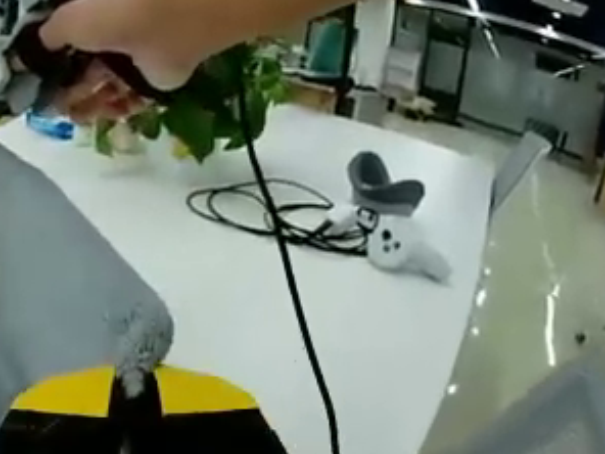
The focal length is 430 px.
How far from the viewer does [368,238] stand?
2.120 feet

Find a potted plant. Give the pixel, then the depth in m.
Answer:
(207, 107), 0.671 m

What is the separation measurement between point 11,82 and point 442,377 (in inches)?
18.95

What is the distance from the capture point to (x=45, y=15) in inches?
8.93

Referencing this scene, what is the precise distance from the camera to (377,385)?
0.400 metres

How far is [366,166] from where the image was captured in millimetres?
877

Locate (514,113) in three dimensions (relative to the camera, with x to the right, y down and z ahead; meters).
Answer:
(3.536, -1.586, 6.213)

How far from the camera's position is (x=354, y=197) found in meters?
0.837

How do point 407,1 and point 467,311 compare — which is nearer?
point 467,311

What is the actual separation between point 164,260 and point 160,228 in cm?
9.2

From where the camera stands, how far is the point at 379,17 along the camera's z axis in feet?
20.648

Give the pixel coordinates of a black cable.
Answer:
[274,211]

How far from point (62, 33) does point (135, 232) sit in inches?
14.20

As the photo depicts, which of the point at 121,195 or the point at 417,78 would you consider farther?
the point at 417,78

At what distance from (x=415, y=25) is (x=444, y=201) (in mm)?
6513

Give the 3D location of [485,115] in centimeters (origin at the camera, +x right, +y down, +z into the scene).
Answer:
(308.0, -160.7, 643.2)

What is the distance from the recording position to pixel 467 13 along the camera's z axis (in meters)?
5.995

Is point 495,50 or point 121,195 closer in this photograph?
point 121,195

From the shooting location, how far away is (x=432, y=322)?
0.525 meters
